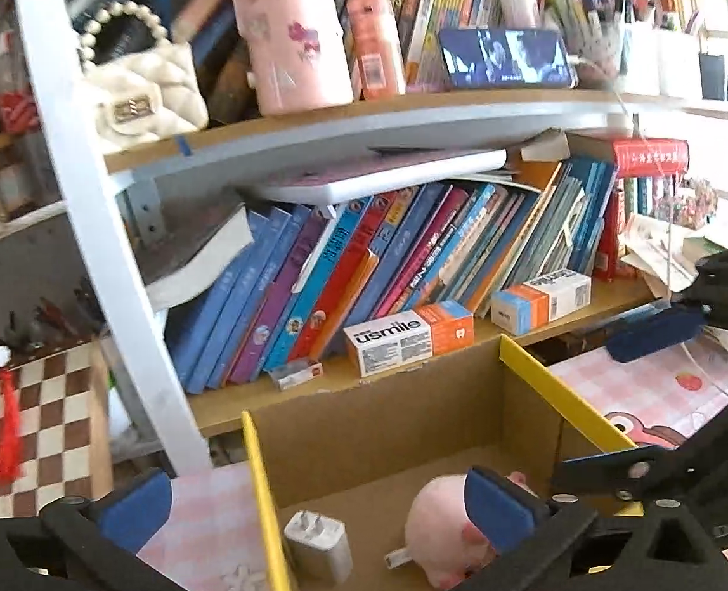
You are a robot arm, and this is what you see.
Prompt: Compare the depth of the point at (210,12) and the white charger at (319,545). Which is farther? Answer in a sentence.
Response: Between the point at (210,12) and the white charger at (319,545), the greater distance from the camera belongs to the point at (210,12).

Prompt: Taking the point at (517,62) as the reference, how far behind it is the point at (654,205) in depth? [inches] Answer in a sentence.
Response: Compared with the point at (517,62), the point at (654,205) is farther from the lens by 8.3 inches.

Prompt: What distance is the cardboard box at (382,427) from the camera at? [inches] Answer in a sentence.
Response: Judging by eye, the cardboard box at (382,427) is 15.8 inches from the camera.

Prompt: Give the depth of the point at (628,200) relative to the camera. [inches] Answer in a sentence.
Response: In camera coordinates, the point at (628,200) has a depth of 28.0 inches.

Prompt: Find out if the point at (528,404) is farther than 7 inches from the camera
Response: Yes.

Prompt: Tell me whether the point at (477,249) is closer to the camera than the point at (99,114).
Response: No.

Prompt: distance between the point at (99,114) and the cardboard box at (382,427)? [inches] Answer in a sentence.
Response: In the real scene, the point at (99,114) and the cardboard box at (382,427) are separated by 14.7 inches, point to point.

